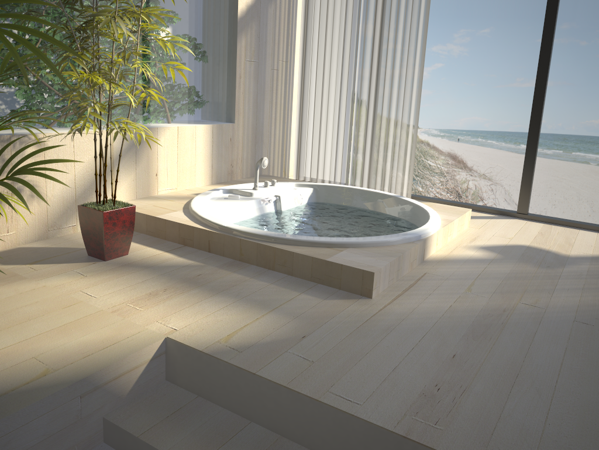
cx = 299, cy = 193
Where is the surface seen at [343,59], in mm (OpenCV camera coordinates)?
(382, -1160, 4477)

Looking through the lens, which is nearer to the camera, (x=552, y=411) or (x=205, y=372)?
(x=552, y=411)

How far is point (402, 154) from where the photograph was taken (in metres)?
4.34

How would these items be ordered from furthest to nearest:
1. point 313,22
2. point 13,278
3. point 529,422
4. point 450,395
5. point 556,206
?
point 556,206, point 313,22, point 13,278, point 450,395, point 529,422

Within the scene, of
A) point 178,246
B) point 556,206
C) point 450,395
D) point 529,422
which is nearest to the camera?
point 529,422

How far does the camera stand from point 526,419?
151cm

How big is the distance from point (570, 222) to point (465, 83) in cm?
1033

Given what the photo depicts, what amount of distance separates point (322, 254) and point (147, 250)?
98cm

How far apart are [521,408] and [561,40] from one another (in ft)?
43.1

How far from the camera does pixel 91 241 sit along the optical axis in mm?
2613

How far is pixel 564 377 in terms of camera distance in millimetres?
1750

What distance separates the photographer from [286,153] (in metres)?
4.85

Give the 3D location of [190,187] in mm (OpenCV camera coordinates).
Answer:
(-805, -45, 3840)

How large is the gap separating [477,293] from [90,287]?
69.4 inches

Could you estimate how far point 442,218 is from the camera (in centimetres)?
333

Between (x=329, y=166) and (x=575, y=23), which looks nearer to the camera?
(x=329, y=166)

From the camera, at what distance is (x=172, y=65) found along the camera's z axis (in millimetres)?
3567

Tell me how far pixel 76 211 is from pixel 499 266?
2442mm

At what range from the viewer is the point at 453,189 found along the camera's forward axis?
13976mm

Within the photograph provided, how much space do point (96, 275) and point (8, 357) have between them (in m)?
0.75

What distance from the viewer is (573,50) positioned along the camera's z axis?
41.0 feet

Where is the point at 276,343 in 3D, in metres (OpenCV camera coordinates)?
(-0.08, 0.54, 1.88)

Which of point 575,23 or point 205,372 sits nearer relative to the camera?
point 205,372
